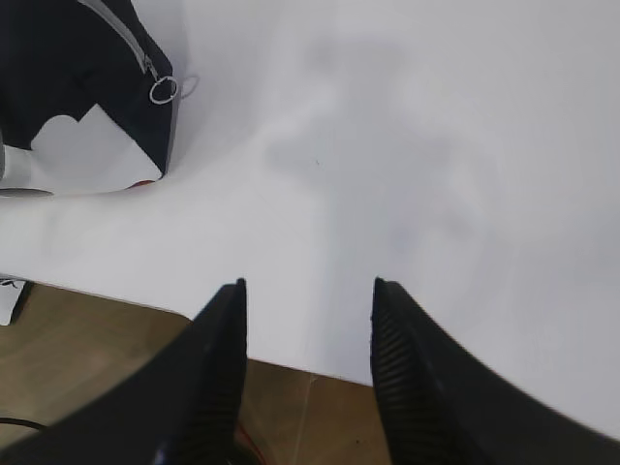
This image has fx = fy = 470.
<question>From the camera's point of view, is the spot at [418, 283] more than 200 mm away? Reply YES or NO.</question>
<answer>YES</answer>
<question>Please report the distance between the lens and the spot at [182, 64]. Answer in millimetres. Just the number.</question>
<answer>523</answer>
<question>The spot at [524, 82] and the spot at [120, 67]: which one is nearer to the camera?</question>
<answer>spot at [120, 67]</answer>
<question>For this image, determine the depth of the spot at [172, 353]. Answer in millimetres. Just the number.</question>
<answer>85</answer>
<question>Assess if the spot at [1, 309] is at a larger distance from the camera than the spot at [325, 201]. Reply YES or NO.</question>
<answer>YES</answer>
